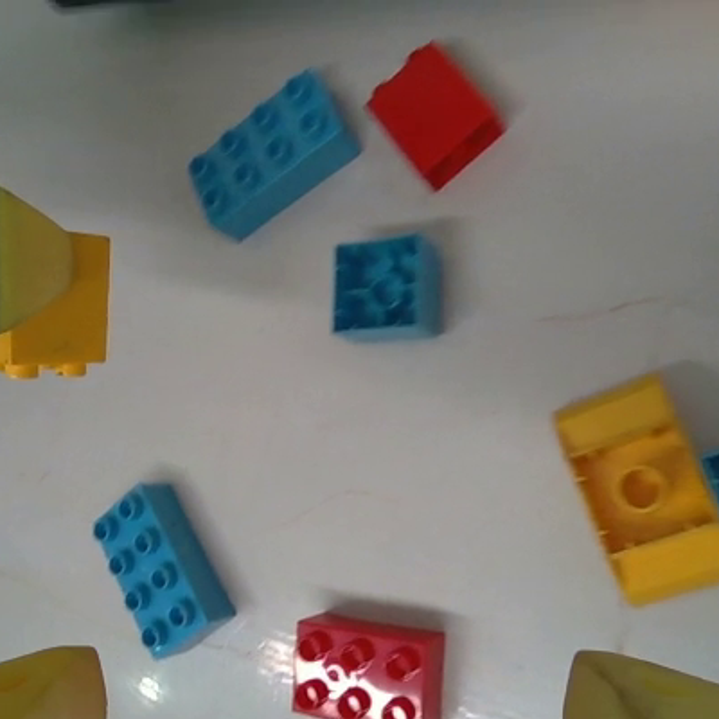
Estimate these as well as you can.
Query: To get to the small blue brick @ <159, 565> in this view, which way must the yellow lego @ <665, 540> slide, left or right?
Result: Left.
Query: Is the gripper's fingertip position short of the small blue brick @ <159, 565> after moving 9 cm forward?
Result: Yes.
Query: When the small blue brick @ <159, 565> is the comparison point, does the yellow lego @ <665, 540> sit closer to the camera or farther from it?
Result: Closer.
